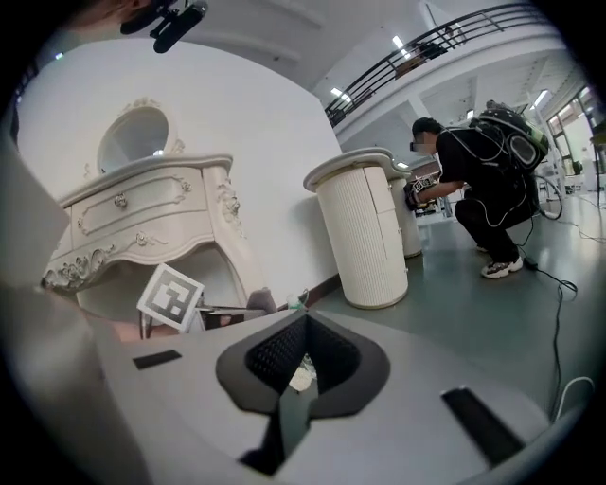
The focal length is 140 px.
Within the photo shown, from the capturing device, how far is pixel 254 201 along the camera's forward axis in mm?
792

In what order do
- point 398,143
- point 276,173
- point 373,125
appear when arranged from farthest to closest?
point 398,143, point 373,125, point 276,173

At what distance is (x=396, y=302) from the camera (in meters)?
0.65

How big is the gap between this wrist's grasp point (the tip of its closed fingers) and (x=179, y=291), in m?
0.15

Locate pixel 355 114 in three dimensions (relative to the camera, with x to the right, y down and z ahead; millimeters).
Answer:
(1085, -2840, 2503)

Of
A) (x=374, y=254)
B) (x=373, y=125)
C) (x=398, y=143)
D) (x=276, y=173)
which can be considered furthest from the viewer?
(x=398, y=143)

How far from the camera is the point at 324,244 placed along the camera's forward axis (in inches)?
42.13

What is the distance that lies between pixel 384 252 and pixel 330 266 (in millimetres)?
508

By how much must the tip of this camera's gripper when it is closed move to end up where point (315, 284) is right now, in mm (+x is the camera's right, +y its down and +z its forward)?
(67, 256, 868)

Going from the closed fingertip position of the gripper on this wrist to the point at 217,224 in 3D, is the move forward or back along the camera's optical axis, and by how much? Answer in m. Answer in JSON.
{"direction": "forward", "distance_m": 0.211}

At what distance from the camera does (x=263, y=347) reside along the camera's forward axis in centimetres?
6.4

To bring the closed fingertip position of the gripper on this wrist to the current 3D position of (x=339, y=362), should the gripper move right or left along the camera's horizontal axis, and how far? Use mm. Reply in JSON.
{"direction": "right", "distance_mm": 26}

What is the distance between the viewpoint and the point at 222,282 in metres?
0.66

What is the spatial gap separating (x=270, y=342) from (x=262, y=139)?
1.13m

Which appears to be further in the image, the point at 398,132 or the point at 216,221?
the point at 398,132

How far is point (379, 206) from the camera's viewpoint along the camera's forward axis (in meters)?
0.61

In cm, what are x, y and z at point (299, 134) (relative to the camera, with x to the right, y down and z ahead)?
(-6.4, -90.2, 105.9)

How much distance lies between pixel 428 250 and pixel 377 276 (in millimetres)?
1006

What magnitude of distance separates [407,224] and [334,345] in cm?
135.0

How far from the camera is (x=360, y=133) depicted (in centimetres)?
275.2

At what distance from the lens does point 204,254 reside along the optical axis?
61.7 centimetres

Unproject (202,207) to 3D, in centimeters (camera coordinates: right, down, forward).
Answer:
(-25.6, -8.0, 29.9)

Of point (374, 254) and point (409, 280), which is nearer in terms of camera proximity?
point (374, 254)

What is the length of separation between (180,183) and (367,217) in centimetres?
68.0

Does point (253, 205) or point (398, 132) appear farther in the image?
point (398, 132)

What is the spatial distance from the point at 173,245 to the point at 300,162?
1.03m

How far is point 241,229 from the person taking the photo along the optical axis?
34.8 centimetres
